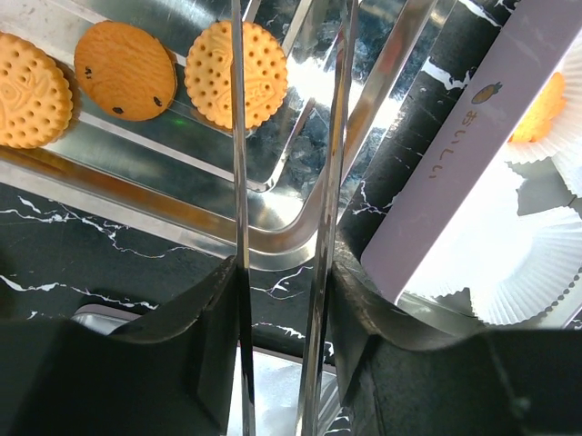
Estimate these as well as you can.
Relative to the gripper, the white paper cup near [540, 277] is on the right.
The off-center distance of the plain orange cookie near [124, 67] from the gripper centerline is 0.075 m to the left.
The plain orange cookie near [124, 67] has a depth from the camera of 0.159 m.
